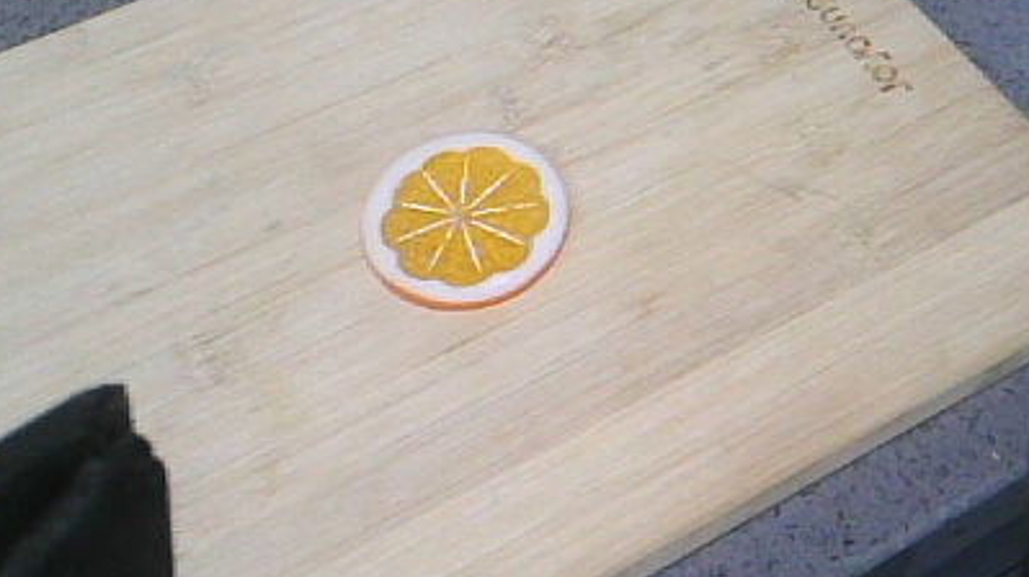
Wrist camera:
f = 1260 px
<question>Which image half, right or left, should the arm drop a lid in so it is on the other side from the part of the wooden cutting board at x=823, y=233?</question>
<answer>left</answer>
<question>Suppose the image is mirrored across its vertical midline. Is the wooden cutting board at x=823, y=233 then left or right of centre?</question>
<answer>left</answer>
